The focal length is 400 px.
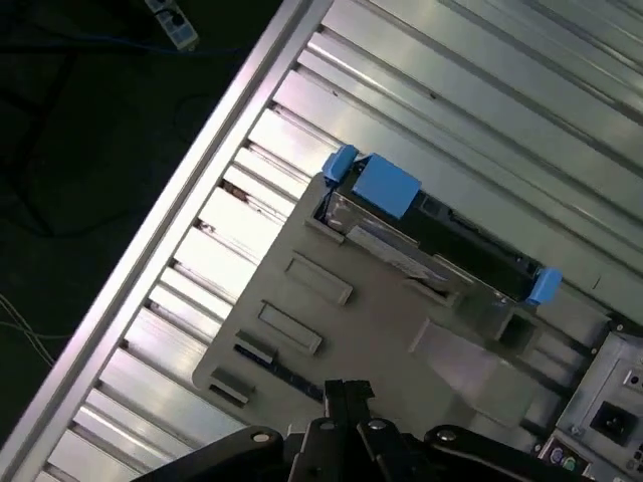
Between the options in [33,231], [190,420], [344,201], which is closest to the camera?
[344,201]

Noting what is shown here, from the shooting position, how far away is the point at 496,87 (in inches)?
13.54

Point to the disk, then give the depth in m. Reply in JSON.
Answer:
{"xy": [431, 225], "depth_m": 0.184}

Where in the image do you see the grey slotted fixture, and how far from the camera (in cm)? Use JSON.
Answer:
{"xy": [333, 346], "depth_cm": 32.6}

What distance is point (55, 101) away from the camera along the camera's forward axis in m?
1.159

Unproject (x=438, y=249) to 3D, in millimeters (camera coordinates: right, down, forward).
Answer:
(55, 2, 183)

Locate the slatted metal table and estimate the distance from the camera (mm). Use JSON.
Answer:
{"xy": [452, 91], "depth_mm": 343}

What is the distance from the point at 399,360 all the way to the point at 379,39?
27.5 centimetres

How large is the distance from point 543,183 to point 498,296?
201mm

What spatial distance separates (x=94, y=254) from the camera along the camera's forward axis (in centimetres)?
116.1

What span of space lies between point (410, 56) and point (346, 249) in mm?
177

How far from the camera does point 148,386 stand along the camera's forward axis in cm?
33.3

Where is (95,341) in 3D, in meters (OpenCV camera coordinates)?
(-0.191, 0.083, 0.339)

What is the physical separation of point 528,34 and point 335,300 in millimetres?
286

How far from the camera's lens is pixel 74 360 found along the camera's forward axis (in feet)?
1.090

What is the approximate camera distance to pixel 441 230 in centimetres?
18.4

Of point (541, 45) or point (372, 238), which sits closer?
point (372, 238)

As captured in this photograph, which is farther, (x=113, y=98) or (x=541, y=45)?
(x=113, y=98)

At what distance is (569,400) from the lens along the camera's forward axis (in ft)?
1.097

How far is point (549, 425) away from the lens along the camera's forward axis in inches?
13.15
